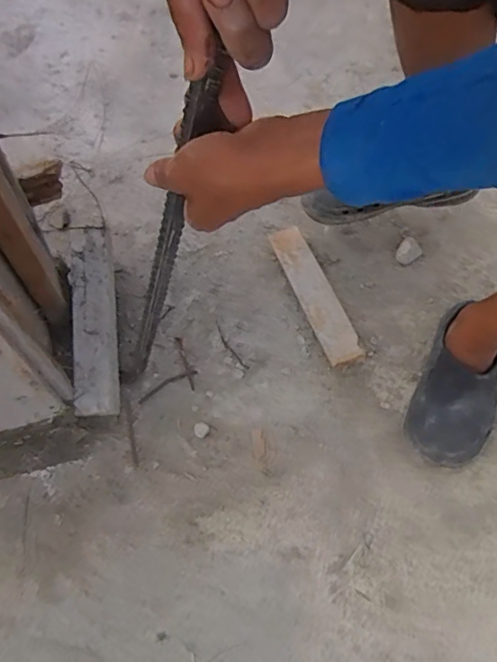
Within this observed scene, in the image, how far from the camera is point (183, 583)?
2.258ft

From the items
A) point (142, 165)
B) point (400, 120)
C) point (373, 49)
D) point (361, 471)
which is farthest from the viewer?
point (373, 49)

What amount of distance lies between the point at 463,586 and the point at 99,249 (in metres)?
0.689

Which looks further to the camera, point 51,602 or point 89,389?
point 89,389

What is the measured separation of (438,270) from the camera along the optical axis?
0.912m

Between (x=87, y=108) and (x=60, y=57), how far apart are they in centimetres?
18.4

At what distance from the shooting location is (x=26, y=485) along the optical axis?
745mm

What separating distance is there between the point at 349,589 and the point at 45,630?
14.93 inches

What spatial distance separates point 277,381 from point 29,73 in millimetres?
905

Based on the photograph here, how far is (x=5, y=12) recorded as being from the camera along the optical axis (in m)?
1.292

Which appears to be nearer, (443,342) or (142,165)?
(443,342)

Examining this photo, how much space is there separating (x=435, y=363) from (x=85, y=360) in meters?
0.507

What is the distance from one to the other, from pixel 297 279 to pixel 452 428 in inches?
12.63

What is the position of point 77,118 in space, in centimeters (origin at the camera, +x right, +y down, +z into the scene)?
(-35.6, -44.5, 111.2)

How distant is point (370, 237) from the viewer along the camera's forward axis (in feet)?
3.076

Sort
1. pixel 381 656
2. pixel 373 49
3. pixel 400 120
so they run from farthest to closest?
pixel 373 49 > pixel 381 656 > pixel 400 120

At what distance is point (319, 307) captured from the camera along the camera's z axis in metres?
0.839

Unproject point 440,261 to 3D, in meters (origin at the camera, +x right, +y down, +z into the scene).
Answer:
(0.331, -0.120, 0.921)

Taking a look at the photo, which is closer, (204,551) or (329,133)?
(329,133)

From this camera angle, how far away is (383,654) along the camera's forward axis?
0.650 metres

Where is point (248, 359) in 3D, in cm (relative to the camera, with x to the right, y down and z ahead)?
(0.1, 4.4, 83.6)

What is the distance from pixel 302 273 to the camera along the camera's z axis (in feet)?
2.846

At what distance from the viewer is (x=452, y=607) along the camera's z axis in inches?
26.50
